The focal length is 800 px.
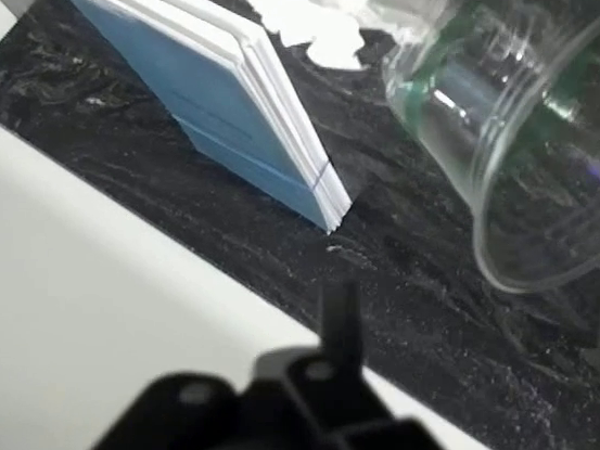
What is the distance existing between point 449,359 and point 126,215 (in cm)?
31.3

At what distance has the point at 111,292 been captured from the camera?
682mm

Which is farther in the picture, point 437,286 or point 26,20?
point 26,20

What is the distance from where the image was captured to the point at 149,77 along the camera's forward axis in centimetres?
56.5

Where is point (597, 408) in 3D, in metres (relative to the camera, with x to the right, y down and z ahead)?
(0.196, 0.121, 0.517)

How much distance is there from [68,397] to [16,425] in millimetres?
51

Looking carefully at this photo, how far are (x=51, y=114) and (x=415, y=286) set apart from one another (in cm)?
39.8

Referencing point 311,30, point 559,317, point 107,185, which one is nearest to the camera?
point 311,30

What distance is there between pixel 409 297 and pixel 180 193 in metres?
0.223

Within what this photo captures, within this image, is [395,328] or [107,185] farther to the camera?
[107,185]

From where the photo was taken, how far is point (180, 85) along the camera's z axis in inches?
20.76

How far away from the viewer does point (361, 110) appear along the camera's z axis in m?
0.433

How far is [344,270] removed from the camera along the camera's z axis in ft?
2.006

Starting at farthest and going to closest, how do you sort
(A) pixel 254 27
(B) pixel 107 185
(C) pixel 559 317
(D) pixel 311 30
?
1. (B) pixel 107 185
2. (C) pixel 559 317
3. (A) pixel 254 27
4. (D) pixel 311 30

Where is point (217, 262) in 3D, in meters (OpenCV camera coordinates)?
(-0.067, 0.031, 0.653)

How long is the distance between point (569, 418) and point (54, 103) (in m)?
0.540

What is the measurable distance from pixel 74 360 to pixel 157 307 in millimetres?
84

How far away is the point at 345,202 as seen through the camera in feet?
1.996

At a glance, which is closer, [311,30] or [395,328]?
[311,30]

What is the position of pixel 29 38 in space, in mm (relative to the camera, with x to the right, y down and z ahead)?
(-269, -187, 811)

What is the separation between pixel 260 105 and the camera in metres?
0.462

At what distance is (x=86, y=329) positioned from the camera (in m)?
0.677

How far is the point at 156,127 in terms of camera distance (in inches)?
28.30
